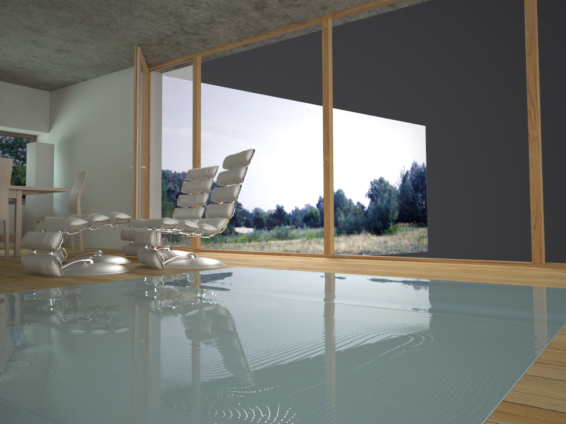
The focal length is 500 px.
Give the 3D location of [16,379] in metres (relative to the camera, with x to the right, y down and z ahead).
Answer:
(-0.61, 0.38, 1.16)

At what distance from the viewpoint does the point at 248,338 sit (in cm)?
156

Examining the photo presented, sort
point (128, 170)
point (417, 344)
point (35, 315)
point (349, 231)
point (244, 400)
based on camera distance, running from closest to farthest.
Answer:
point (244, 400)
point (417, 344)
point (35, 315)
point (349, 231)
point (128, 170)

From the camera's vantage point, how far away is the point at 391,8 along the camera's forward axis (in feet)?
15.2

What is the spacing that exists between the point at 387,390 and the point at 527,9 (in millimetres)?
3861

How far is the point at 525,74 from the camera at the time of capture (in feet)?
12.9

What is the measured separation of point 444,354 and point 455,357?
1.2 inches

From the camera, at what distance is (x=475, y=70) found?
4171 mm

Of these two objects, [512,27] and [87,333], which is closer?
[87,333]

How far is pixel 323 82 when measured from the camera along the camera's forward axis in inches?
198

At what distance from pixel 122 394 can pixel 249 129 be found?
476 centimetres

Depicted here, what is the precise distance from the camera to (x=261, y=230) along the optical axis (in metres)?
5.51

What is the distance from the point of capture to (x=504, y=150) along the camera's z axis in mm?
4036

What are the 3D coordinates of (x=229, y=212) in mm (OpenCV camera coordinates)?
(-435, 4, 4036)

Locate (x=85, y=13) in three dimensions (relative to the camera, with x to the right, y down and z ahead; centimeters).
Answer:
(-198, -198, 493)

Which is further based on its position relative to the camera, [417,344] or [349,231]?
[349,231]

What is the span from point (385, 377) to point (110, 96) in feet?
21.8

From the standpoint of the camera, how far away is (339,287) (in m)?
2.73

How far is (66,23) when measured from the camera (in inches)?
205

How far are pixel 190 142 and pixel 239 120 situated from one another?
52.5 feet

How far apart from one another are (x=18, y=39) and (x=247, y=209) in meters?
3.25

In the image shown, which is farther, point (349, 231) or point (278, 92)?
point (278, 92)

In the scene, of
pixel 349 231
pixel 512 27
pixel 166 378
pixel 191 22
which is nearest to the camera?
pixel 166 378
